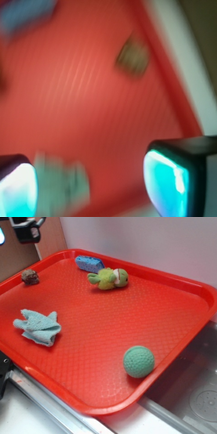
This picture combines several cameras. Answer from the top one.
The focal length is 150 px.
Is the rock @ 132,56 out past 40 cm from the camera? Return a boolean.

false

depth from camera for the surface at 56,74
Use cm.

17.9 cm.

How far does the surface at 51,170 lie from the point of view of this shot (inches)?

Its depth is about 7.0 in.

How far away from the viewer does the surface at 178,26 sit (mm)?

Roughly 195 mm.

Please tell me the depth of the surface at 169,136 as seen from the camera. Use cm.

Somewhere near 19.7 cm.

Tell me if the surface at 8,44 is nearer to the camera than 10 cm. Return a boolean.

false

